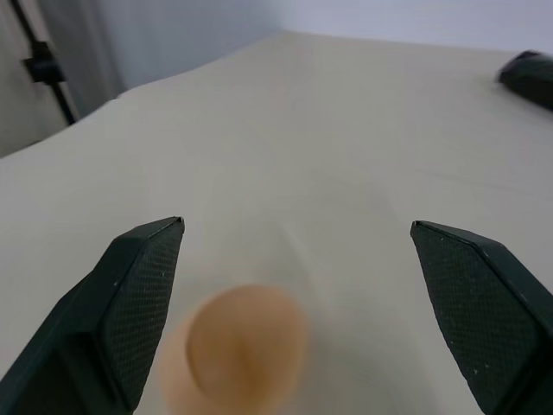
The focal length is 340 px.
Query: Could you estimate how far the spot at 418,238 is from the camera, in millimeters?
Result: Roughly 98 mm
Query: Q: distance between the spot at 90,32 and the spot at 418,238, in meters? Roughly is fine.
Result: Roughly 1.06 m
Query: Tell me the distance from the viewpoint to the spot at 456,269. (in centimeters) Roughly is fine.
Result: Roughly 8 cm
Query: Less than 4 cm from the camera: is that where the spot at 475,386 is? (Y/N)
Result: N
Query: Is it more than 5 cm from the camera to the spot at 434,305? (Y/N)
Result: Y
